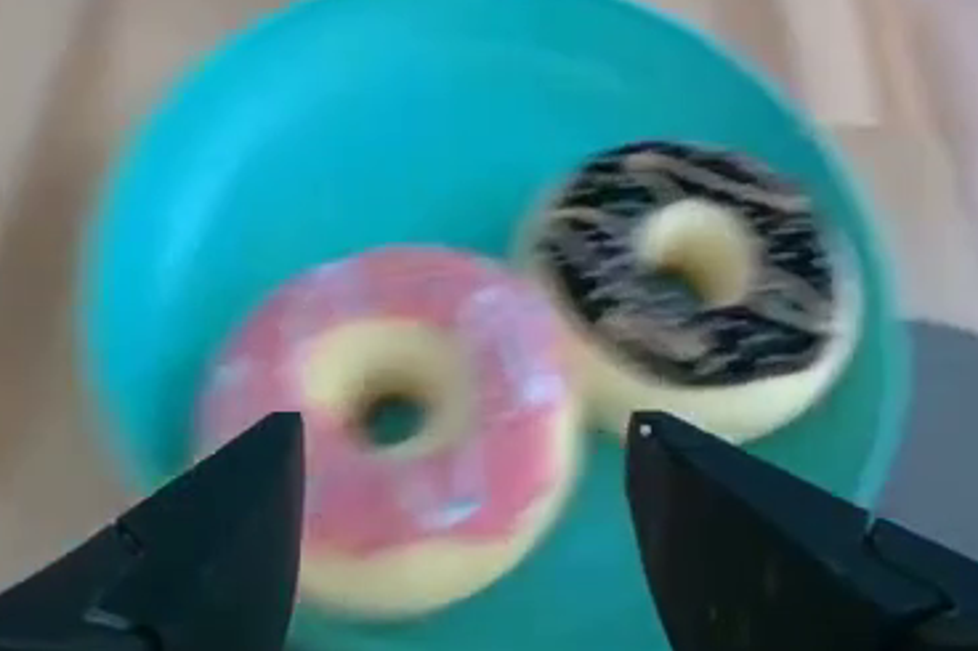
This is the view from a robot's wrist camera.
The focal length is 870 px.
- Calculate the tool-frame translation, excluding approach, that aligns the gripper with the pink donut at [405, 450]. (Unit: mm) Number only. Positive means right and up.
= [-10, -32]
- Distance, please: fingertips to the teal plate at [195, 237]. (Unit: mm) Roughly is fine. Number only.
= 142
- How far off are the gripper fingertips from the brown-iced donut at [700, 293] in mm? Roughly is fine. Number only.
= 118
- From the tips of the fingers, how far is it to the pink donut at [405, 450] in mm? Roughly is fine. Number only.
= 67
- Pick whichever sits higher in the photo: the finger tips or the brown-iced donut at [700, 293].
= the brown-iced donut at [700, 293]
